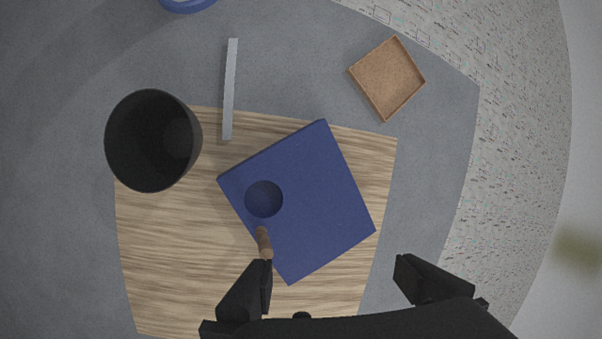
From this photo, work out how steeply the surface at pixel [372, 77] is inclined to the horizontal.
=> 0°
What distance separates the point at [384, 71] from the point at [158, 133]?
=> 27.6 cm
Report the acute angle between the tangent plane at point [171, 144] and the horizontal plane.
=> 0°
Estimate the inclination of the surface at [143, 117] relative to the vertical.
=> 7°
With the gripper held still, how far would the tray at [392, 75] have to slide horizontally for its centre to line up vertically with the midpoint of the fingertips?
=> 19.9 cm
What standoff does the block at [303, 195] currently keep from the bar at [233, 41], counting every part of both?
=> 2.6 cm
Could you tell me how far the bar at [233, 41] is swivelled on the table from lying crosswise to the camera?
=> 88°
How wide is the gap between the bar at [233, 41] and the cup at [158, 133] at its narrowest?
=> 2.1 cm
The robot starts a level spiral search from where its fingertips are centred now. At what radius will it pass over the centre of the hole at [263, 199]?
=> 1.9 cm
